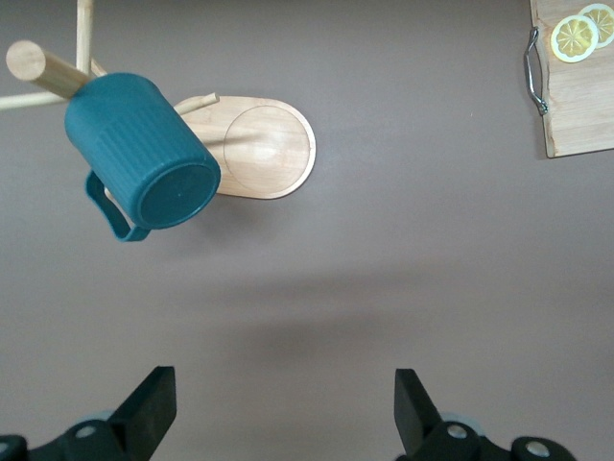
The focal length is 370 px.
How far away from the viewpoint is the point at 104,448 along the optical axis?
0.317 ft

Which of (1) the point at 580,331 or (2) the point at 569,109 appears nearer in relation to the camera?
(2) the point at 569,109

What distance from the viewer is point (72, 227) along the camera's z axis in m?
0.528

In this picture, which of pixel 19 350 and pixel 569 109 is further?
pixel 19 350

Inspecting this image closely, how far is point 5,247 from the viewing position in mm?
530

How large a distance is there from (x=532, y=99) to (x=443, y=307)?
12.45 inches

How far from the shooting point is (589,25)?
0.483 m

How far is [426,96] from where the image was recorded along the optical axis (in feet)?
1.685

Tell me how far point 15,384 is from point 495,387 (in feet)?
2.325

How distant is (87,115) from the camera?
0.870ft

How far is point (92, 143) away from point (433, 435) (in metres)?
0.274

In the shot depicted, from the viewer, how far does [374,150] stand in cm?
52.0

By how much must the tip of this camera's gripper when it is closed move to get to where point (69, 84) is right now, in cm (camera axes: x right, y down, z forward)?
(-16.2, -16.9, 10.0)

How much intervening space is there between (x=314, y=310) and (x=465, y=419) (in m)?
0.279

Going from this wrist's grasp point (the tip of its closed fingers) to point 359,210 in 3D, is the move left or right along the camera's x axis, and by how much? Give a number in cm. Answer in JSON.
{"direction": "right", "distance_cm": 8.0}

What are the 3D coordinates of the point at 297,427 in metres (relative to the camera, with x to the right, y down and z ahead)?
(-0.018, 0.287, 0.550)

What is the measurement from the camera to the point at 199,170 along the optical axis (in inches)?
10.77

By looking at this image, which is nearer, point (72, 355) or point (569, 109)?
point (569, 109)

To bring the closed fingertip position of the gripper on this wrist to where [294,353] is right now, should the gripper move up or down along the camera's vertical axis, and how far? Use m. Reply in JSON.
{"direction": "down", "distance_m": 0.112}

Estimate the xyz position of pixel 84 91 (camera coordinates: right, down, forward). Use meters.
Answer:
(-0.166, -0.105, 0.271)

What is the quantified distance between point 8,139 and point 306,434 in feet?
1.976

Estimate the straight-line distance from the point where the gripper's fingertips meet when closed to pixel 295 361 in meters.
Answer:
0.398

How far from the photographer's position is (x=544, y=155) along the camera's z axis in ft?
1.704

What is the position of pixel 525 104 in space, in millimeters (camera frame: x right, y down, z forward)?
(300, -182, 514)

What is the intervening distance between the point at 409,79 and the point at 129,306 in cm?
51.2
